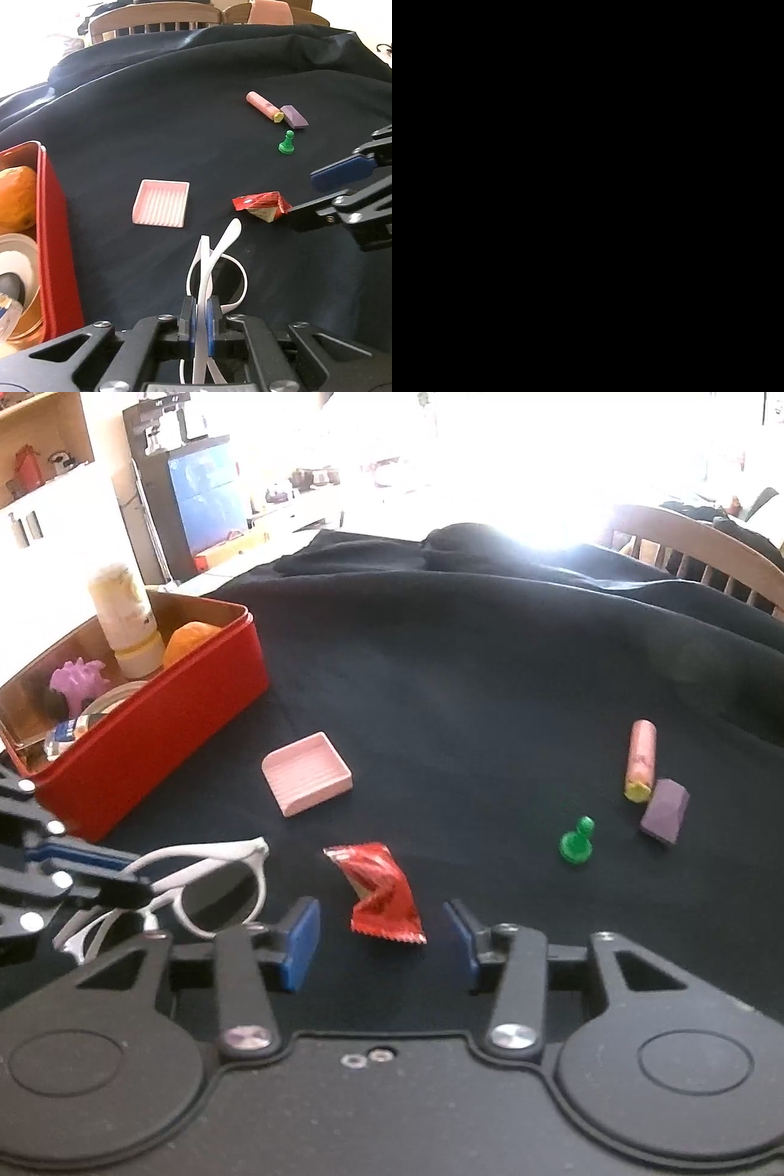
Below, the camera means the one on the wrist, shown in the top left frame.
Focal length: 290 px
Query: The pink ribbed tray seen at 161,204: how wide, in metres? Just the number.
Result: 0.044
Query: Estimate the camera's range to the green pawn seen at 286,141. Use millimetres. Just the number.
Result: 290
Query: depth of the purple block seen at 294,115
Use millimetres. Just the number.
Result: 320
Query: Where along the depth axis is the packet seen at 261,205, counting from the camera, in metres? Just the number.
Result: 0.226
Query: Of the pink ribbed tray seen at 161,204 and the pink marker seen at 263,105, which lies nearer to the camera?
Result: pink ribbed tray
